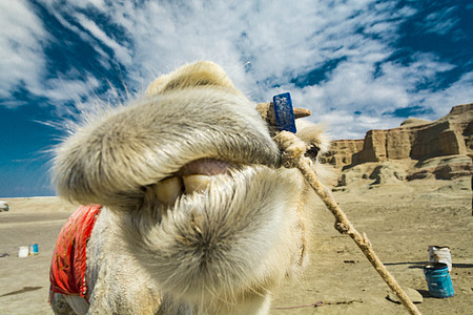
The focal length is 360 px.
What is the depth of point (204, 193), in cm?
80.9
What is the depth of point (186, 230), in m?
0.792
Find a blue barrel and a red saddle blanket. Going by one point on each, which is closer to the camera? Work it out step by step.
Blue barrel: pixel (438, 279), depth ≈ 407.1 cm
Red saddle blanket: pixel (73, 252), depth ≈ 205.3 cm
Compare the depths: 205.3 < 407.1
Closer: red saddle blanket
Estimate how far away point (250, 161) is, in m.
0.907
